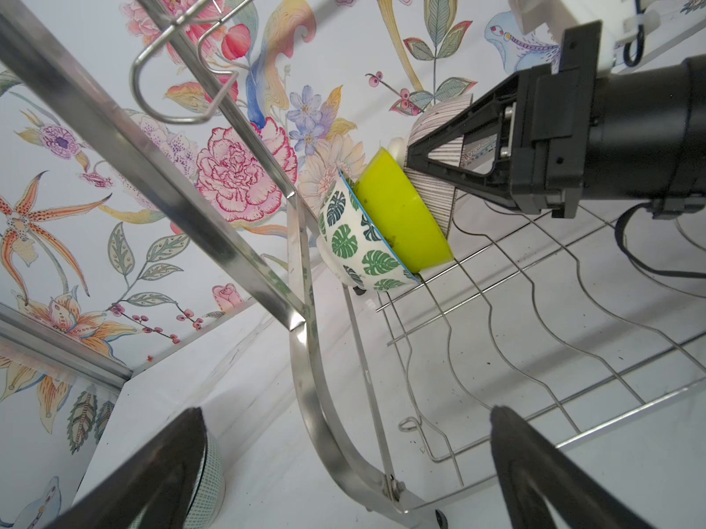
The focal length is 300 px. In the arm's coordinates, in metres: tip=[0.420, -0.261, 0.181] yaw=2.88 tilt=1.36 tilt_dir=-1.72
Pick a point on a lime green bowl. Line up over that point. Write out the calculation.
Lime green bowl: at (392, 203)
Spot straight below the gripper: below the picture
Offset right in the picture ≈ 0.025 m
Offset up in the picture ≈ 0.154 m
Picture right, in the arm's axes = (cos(yaw), sin(yaw)) = (cos(2.88), sin(2.88)) = (-0.966, 0.259)
Picture up, in the arm's axes = (-sin(yaw), cos(yaw)) = (-0.259, -0.966)
Move = offset right × picture right + offset up × picture up = 0.025 × (-0.966, 0.259) + 0.154 × (-0.259, -0.966) = (-0.064, -0.142) m
Target = tip + move = (0.420, -0.261) + (-0.064, -0.142) = (0.356, -0.403) m
Distance to move = √((-0.064)² + (-0.142)²) = 0.156 m
Lined up before the move (within 0.02 m)? 0.156 ≥ 0.02, so no
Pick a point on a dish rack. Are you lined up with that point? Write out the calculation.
Dish rack: at (127, 151)
Spot straight below the gripper: below the picture
Offset right in the picture ≈ -0.038 m
Offset up in the picture ≈ 0.064 m
Picture right, in the arm's axes = (cos(yaw), sin(yaw)) = (cos(2.88), sin(2.88)) = (-0.966, 0.259)
Picture up, in the arm's axes = (-sin(yaw), cos(yaw)) = (-0.259, -0.966)
Move = offset right × picture right + offset up × picture up = -0.038 × (-0.966, 0.259) + 0.064 × (-0.259, -0.966) = (0.020, -0.072) m
Target = tip + move = (0.420, -0.261) + (0.020, -0.072) = (0.440, -0.333) m
Distance to move = √(0.020² + (-0.072)²) = 0.075 m
Lined up (within 0.02 m)? 0.075 ≥ 0.02, so no
